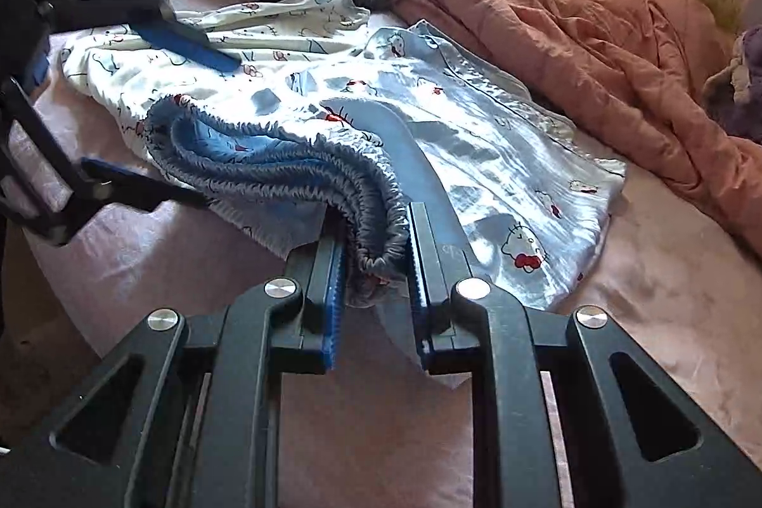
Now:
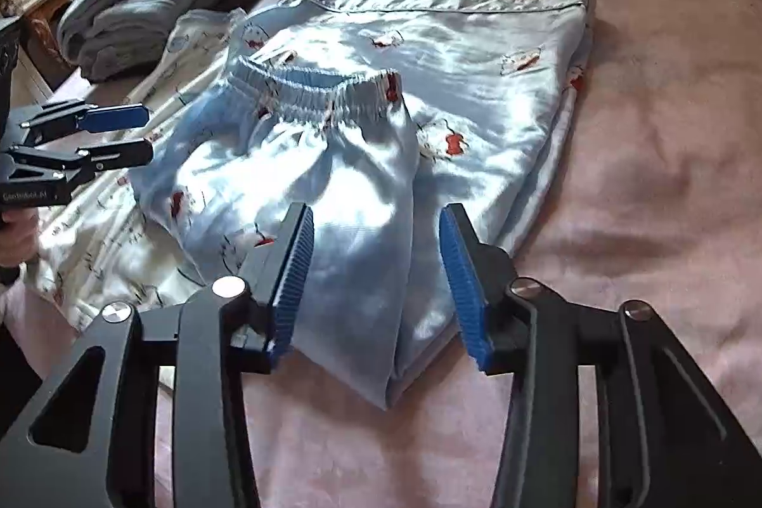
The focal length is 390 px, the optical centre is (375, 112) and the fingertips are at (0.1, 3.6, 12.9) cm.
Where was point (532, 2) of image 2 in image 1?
[591, 157]
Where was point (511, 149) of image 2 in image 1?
[577, 237]
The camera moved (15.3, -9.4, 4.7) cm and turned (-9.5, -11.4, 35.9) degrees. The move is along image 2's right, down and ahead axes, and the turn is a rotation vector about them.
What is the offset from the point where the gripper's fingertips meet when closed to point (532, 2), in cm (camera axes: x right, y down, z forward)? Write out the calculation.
Same point in image 1: (591, 157)
Lens distortion: too large to triangulate
Estimated depth ~ 28.3 cm
Right of the camera ~ 12.5 cm
Down from the camera ~ -8.7 cm
Offset = (right, down, depth) - fingertips = (12.5, -8.7, 28.3) - (0.1, 3.6, 12.9) = (12.4, -12.3, 15.4) cm
Between the fingers? no
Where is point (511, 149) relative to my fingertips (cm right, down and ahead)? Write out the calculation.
Same point in image 1: (577, 237)
Lens distortion: too large to triangulate
Estimated depth ~ 18.0 cm
Right of the camera ~ 6.6 cm
Down from the camera ~ 1.8 cm
Offset = (right, down, depth) - fingertips = (6.6, 1.8, 18.0) - (0.1, 3.6, 12.9) = (6.5, -1.8, 5.1) cm
Between the fingers? no
